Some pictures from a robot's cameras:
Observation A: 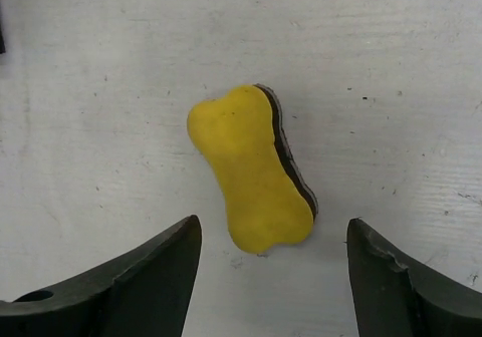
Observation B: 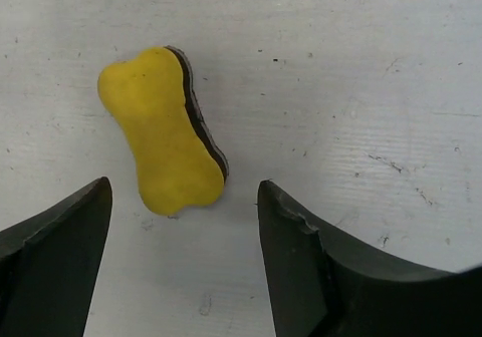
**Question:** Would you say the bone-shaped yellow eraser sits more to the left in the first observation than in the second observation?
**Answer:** no

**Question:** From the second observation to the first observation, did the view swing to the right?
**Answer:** no

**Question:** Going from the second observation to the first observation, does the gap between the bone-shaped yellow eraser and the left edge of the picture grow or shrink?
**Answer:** grow

